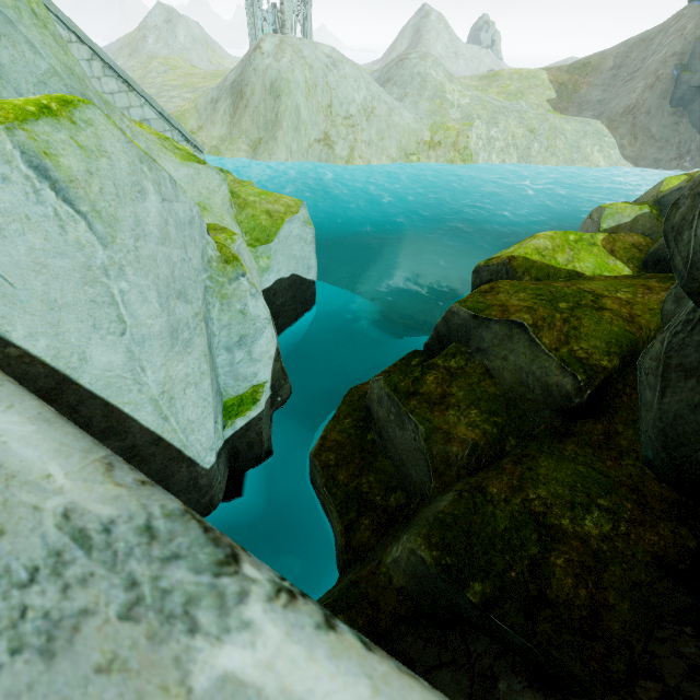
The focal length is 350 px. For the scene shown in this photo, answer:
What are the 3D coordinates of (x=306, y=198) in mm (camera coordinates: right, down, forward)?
(-3977, -13945, 32219)

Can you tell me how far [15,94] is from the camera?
422cm

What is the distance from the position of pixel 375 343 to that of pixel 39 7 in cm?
1445

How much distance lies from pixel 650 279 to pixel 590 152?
129 ft

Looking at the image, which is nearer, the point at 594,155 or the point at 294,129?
the point at 294,129

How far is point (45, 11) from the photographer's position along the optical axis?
4770 mm

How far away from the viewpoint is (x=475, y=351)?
8.05 meters

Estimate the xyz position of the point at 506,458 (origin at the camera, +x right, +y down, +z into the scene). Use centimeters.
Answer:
(280, 194, 624)

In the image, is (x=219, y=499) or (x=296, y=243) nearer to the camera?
(x=219, y=499)

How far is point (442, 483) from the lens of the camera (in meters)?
6.67

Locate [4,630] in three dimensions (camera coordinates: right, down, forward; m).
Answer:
(-0.40, 0.32, 0.40)

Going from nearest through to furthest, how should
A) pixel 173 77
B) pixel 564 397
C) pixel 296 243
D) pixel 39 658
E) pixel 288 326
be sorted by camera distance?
pixel 39 658, pixel 564 397, pixel 296 243, pixel 288 326, pixel 173 77

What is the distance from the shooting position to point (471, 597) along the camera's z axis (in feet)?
15.5

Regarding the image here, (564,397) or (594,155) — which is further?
(594,155)

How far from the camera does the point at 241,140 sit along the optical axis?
32.9 m

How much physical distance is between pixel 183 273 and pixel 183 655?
601 centimetres

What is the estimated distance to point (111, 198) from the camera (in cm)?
418

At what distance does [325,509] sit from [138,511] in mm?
8431

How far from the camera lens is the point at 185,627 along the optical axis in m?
0.41

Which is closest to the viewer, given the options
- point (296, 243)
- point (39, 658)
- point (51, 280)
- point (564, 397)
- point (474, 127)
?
point (39, 658)

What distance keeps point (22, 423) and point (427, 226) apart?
35566 millimetres

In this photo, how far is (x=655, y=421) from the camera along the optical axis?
450 centimetres

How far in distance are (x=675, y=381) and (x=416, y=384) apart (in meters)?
4.40
